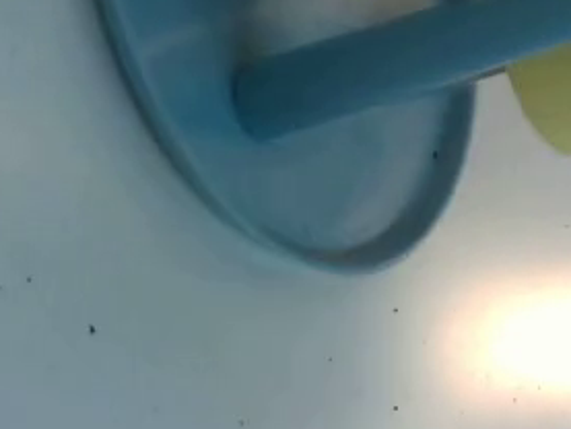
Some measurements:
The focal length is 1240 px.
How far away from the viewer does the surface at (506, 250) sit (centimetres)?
47.5 centimetres

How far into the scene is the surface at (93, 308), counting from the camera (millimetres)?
303 millimetres

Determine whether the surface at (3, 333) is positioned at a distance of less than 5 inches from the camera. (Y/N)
N

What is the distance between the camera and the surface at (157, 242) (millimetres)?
326 millimetres

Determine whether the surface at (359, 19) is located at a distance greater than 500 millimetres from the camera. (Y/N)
N

